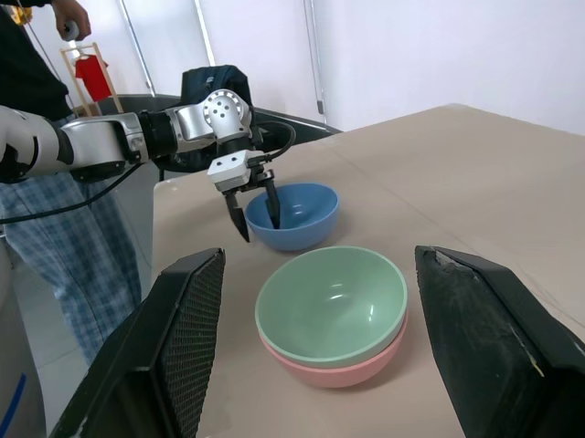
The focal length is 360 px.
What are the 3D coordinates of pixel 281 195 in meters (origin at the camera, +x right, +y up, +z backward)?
(-0.007, 0.035, -0.535)

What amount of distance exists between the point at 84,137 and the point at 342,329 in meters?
0.36

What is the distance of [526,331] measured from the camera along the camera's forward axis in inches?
2.36

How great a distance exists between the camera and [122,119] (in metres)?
0.45

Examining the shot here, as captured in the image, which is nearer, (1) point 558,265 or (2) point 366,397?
(2) point 366,397

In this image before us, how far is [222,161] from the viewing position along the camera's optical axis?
0.45m

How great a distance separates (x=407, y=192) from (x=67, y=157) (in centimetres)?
46.7

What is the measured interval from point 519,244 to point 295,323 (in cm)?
28.9

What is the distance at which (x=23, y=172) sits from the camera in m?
0.35

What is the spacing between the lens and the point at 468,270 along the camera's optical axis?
0.245 feet

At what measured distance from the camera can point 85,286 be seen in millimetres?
843

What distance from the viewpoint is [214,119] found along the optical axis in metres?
0.48

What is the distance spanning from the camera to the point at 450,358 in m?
0.08

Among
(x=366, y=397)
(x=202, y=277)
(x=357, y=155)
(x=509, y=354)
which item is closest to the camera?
(x=509, y=354)

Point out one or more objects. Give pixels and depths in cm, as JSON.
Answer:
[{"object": "pink bowl", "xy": [336, 377], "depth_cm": 27.1}]

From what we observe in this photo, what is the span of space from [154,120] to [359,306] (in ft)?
1.15

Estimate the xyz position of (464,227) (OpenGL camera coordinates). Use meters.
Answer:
(0.234, -0.011, -0.467)
